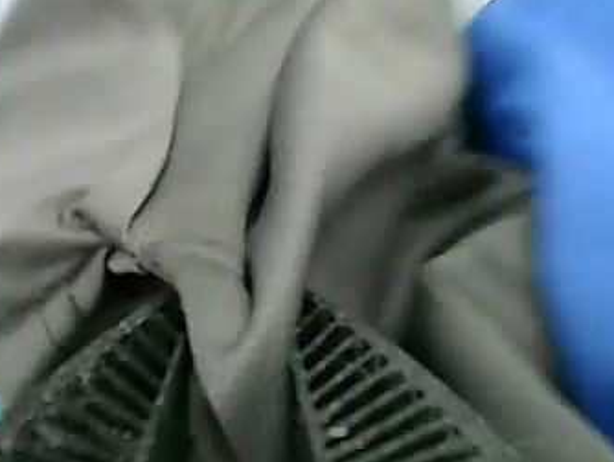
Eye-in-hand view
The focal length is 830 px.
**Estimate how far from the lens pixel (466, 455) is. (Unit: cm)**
9.2 centimetres

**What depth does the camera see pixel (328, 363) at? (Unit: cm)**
10.9 centimetres

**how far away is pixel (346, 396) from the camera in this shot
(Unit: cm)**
10.1 centimetres

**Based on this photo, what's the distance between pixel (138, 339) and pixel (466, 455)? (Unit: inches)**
1.8 inches

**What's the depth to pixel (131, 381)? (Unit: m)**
0.107 metres

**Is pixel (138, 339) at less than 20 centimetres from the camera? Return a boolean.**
true

